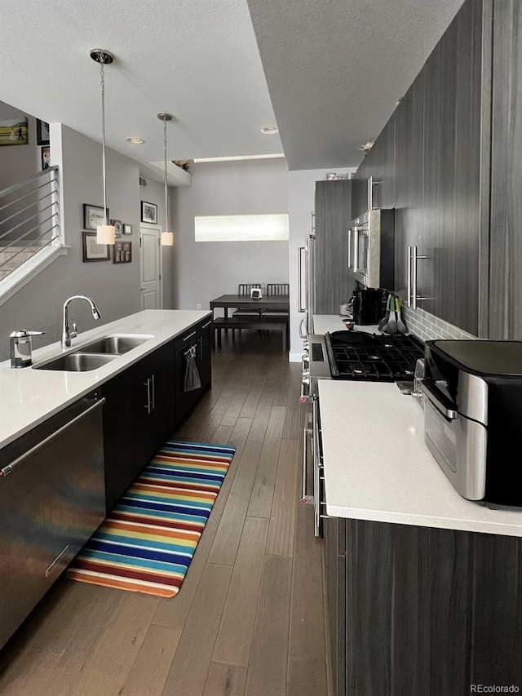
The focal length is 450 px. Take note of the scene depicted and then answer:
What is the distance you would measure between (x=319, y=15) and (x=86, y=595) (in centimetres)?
256

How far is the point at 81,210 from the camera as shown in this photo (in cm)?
492

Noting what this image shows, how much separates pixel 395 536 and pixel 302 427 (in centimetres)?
270

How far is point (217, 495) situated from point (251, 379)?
2668mm

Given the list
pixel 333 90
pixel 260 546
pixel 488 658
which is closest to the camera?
pixel 488 658

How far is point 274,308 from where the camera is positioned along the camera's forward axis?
22.9 feet

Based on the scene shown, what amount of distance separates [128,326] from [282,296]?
16.2 feet

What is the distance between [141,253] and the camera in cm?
750

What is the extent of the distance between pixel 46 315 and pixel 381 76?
3.64 metres

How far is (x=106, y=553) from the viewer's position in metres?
2.08

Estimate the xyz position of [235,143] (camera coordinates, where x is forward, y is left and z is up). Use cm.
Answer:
(507, 29, 231)

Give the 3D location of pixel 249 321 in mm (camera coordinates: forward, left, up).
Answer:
(7039, 173, 422)

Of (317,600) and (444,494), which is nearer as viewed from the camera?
(444,494)

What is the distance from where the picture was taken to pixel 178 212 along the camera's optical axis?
870cm

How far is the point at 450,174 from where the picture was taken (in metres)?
1.33

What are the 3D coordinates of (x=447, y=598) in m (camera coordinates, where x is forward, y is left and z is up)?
(1.02, -0.42, -0.57)

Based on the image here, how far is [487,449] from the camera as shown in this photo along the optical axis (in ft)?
3.03

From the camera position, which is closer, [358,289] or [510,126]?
[510,126]

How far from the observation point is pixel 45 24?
2.63m

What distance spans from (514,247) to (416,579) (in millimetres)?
816

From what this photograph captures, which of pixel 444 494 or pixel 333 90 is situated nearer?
pixel 444 494

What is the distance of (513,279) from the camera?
1.09m

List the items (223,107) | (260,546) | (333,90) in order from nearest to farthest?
(260,546) < (333,90) < (223,107)
